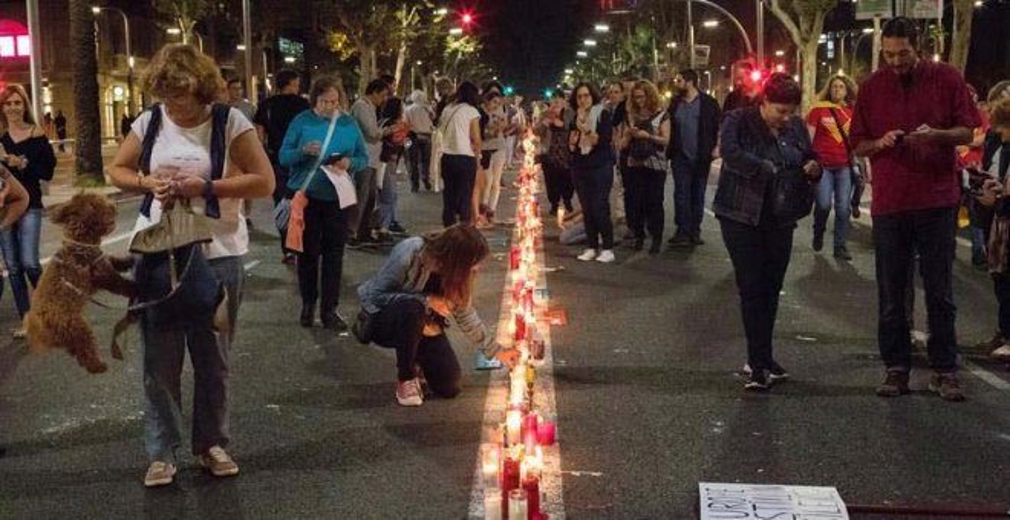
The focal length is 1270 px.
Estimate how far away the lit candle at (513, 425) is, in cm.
468.4
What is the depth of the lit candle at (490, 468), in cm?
486.3
